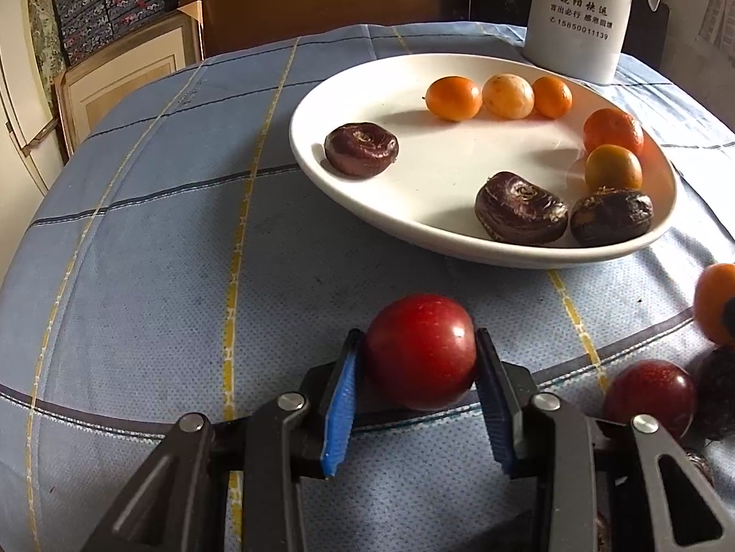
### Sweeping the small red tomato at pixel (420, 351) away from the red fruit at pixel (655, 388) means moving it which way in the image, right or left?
Left.

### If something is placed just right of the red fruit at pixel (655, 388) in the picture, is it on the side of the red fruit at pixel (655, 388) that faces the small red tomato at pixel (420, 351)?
No.

